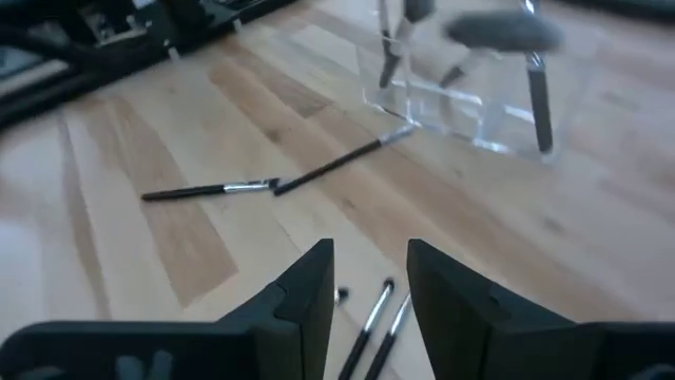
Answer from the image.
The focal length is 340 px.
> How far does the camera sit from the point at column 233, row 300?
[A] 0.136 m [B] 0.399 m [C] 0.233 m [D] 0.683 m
C
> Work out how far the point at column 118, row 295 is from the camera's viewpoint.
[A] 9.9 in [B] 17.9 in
A
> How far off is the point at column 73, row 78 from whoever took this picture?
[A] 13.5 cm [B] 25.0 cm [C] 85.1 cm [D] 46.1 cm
D
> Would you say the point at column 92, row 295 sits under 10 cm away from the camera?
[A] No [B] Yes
A
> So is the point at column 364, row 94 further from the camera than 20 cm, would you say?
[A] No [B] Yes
B
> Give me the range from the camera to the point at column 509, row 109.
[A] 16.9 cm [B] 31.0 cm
B
